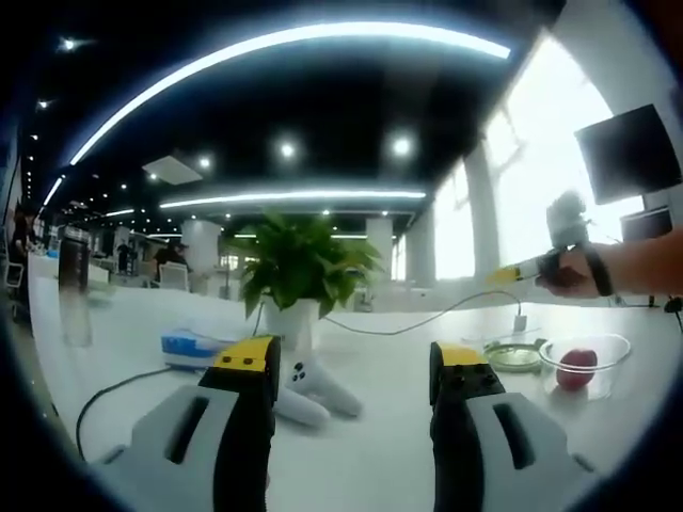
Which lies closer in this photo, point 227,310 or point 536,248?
point 227,310

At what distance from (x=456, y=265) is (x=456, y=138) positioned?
6.400 feet

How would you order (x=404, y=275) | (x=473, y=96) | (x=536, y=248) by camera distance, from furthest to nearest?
(x=404, y=275)
(x=473, y=96)
(x=536, y=248)

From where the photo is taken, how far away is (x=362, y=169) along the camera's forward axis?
12.462 ft

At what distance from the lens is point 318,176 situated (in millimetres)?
3989

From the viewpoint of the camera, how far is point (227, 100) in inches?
82.36

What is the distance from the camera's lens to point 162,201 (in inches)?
155.12

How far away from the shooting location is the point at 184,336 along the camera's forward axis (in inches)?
9.96

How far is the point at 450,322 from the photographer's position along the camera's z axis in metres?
0.81

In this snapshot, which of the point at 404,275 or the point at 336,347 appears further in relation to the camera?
the point at 404,275

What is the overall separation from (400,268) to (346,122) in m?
3.67

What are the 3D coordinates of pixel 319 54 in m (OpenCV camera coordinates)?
(-0.310, -1.949, 1.672)

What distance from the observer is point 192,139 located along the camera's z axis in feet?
8.49

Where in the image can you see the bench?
[374, 448]

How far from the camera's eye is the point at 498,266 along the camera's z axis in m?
2.06

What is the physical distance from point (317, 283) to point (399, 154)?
3414 mm

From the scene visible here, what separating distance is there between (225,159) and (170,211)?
2.83m

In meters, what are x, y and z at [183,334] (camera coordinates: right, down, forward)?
(-0.261, 0.138, 0.261)

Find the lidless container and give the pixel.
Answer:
[594, 353]

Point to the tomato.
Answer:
(576, 369)
